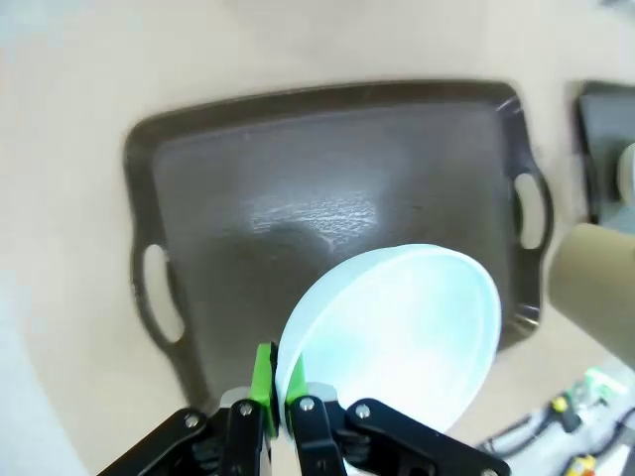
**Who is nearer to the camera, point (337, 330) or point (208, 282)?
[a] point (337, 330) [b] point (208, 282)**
a

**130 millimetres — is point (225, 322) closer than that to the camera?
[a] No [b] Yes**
a

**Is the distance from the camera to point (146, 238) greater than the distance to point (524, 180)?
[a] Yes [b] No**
b

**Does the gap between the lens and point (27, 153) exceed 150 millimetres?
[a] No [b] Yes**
b

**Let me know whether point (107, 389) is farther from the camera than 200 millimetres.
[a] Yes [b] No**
a

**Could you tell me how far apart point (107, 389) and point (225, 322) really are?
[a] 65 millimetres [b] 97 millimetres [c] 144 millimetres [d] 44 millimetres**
c

